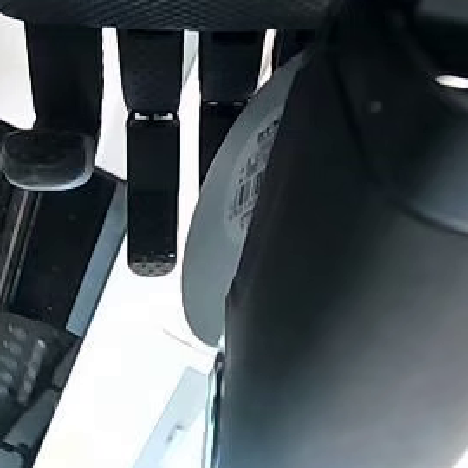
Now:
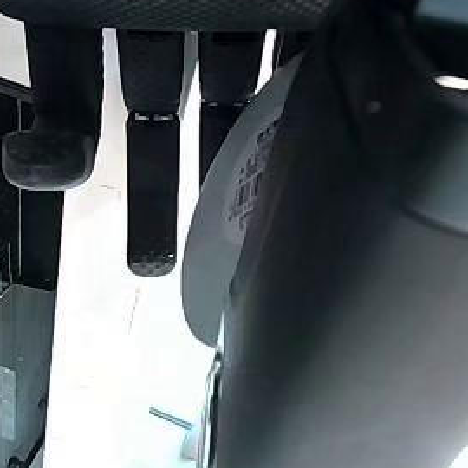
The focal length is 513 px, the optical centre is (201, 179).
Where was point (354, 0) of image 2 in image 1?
on the gripper
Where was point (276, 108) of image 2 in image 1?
on the gripper
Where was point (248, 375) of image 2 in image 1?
on the gripper
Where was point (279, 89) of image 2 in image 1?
on the gripper
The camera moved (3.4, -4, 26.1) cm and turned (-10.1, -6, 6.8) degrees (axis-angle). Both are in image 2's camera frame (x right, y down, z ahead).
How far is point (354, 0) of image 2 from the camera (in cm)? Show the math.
In image 1: it moves with the camera, so can't triangulate
Estimated depth ~ 5.0 cm
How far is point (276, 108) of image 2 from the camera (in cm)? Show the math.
In image 1: it moves with the camera, so can't triangulate
Estimated depth ~ 9.4 cm
